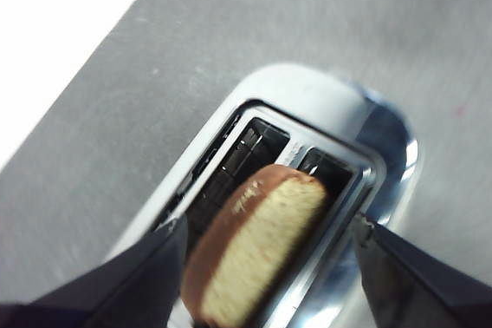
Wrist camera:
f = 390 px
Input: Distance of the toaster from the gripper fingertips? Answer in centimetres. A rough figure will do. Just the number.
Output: 17
